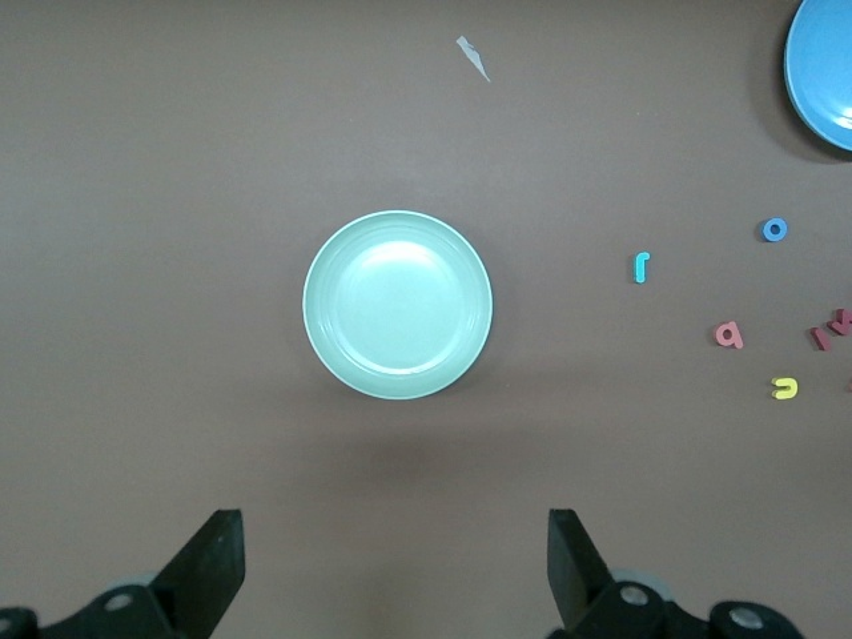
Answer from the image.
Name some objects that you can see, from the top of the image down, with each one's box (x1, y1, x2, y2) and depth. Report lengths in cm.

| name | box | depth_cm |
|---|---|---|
| mint green plate | [304, 210, 493, 399] | 55.5 |
| blue letter o | [761, 217, 788, 242] | 55.1 |
| red plastic letter | [715, 321, 744, 349] | 56.6 |
| red plastic letter | [811, 327, 831, 351] | 56.4 |

